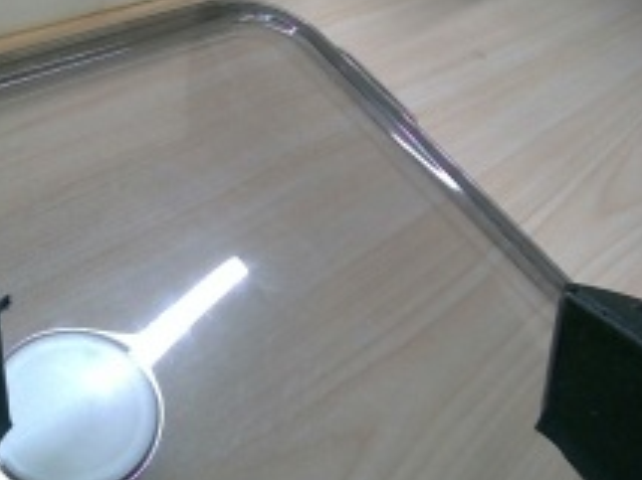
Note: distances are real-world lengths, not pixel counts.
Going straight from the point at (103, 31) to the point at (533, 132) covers 17cm.
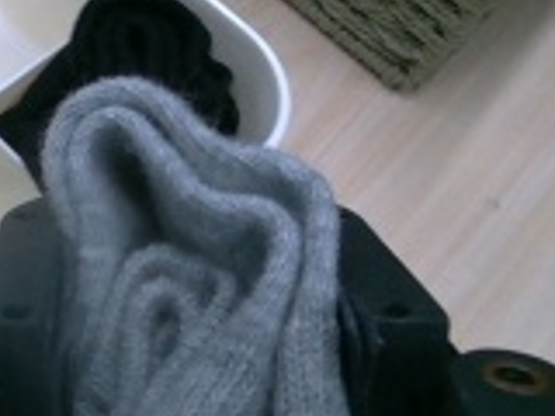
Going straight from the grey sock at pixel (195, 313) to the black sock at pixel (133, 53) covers 12cm.
